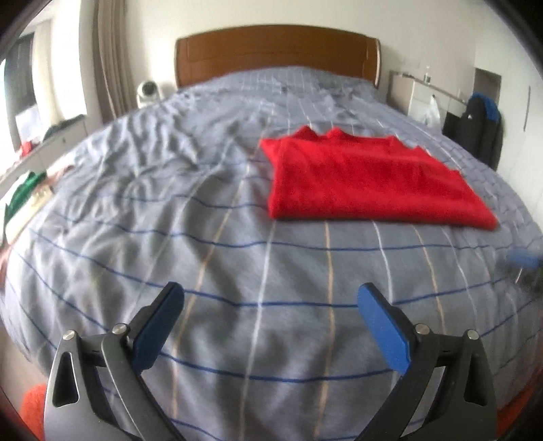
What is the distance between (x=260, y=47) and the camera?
47.28 inches

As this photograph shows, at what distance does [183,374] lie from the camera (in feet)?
0.311

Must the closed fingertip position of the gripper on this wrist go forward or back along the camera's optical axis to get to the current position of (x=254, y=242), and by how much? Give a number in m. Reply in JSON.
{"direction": "forward", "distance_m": 0.033}

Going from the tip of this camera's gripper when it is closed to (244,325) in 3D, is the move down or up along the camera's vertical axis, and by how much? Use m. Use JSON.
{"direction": "down", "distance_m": 0.026}

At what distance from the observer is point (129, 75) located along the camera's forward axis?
137.3cm

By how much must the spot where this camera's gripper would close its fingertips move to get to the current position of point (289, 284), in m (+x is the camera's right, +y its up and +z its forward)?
(0.014, -0.005, 0.006)

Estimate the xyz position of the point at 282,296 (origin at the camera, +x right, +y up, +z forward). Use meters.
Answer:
(0.008, -0.046, 0.130)

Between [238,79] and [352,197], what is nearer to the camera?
[352,197]

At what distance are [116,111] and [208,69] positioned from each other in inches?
40.35

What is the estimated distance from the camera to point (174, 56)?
124.9 cm

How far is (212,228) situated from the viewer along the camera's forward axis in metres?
0.178

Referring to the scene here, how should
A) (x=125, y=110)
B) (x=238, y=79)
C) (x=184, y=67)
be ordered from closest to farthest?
(x=238, y=79) → (x=184, y=67) → (x=125, y=110)

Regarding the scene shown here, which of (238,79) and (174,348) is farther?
(238,79)

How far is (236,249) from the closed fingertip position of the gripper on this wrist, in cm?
4.1

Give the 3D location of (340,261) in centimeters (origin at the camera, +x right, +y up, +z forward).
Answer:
(5.4, -2.8, 15.1)

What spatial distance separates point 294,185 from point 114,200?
220mm

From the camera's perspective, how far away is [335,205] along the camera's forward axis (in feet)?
0.608

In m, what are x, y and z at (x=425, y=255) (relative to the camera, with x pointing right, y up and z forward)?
(0.138, -0.027, 0.146)

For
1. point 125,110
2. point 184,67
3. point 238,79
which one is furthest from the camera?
point 125,110

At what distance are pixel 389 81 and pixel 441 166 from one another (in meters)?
1.751

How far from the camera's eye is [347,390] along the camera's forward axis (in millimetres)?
88

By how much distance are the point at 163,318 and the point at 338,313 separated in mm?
101

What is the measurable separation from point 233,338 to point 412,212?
0.200 meters

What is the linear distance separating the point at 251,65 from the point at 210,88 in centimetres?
46.6

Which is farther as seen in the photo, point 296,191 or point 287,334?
point 296,191

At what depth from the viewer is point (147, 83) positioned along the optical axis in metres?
1.381

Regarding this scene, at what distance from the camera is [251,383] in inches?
3.71
